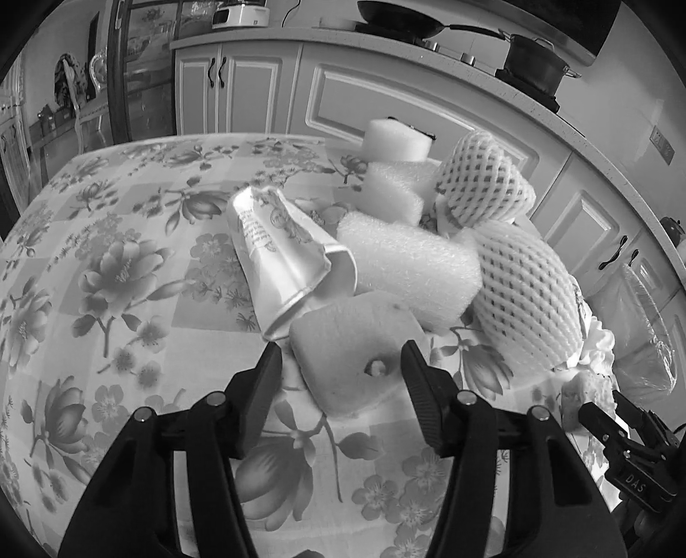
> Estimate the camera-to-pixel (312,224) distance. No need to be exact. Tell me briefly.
Roughly 14cm.
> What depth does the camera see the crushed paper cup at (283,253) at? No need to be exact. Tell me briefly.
Looks like 15cm.
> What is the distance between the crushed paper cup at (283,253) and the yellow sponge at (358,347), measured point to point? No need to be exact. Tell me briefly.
Roughly 7cm in a straight line.
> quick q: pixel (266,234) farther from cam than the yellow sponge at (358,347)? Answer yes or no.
Yes.
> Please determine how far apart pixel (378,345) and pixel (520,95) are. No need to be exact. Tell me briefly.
Around 59cm, point to point.
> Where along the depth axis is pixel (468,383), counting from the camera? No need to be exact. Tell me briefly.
Depth: 15cm.
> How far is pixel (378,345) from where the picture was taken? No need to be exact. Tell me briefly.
About 12cm.
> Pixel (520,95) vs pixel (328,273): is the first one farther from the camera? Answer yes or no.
Yes.
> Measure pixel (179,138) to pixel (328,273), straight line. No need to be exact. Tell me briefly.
Just about 34cm.
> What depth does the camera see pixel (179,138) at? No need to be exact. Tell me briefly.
Roughly 29cm.
